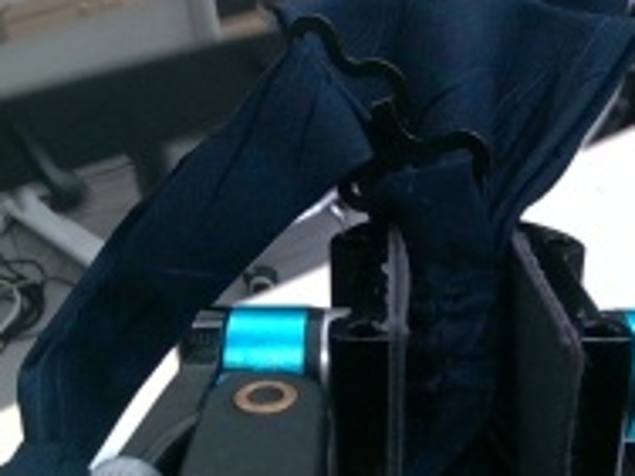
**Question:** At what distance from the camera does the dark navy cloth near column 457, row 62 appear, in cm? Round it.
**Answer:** 8 cm

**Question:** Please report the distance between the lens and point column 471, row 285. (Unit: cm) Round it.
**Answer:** 9 cm

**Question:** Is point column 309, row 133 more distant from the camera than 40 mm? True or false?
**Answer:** true

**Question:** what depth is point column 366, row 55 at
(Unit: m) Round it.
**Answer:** 0.09 m

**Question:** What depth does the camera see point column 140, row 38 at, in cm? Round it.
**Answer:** 184 cm

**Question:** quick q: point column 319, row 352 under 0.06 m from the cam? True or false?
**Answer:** false

